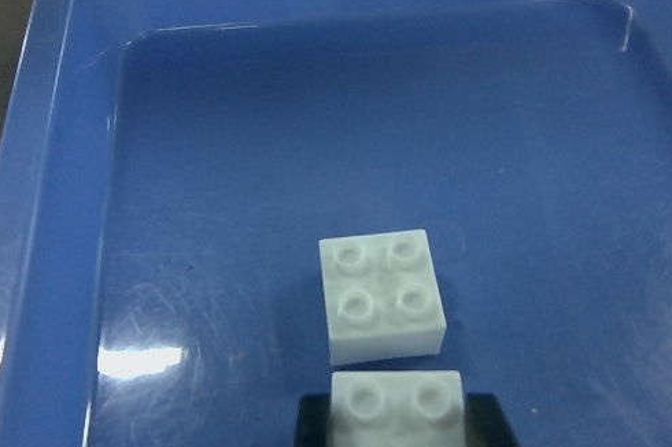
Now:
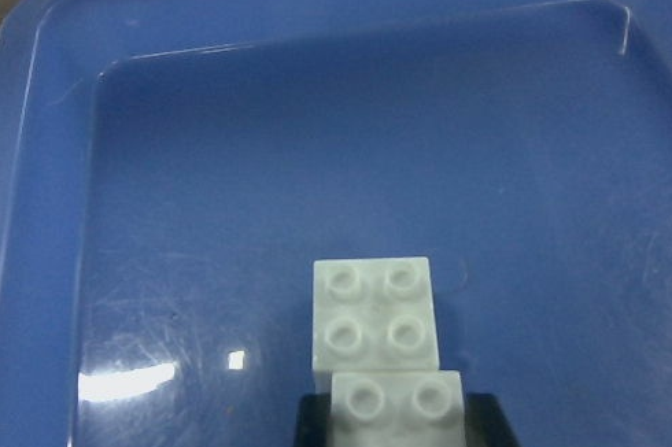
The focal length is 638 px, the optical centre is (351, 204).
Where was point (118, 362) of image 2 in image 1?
[138, 311]
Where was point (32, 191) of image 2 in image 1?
[64, 146]
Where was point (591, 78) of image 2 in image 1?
[592, 71]
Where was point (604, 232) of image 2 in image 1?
[595, 213]
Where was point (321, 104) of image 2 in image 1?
[335, 83]
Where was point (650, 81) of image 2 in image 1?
[648, 77]
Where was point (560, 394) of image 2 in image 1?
[546, 357]
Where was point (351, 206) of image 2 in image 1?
[360, 178]
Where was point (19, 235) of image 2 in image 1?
[52, 185]
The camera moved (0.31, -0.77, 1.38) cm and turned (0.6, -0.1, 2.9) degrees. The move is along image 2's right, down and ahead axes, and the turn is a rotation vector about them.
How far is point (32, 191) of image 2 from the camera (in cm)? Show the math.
Match in image 1: (64, 146)
Lens distortion: small
Corrected for the turn = (64, 146) rotated by (-0.6, 0.1, -2.9) degrees = (63, 167)
Shift in x = 63 - 32 = 31 px
Pixels from centre = 63 - 351 = -288 px
Depth = (focal length · move right - pixels from centre · move ahead) / shift = (638 · 0.31 - (-288) · 1.38) / 31 = (197.78 - (-397.44)) / 31 = 595.22 / 31 = 19.2 cm
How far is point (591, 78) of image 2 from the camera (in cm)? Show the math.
Match in image 1: (592, 71)
Lens distortion: small
Corrected for the turn = (592, 71) rotated by (-0.6, 0.1, -2.9) degrees = (586, 66)
Shift in y = 66 - 78 = -12 px
Pixels from centre = 66 - 204 = -138 px
Depth = (focal length · move down - pixels from centre · move ahead) / shift = (638 · (-0.77) - (-138) · 1.38) / (-12) = (-491.26 - (-190.44)) / (-12) = -300.82 / (-12) = 25.1 cm
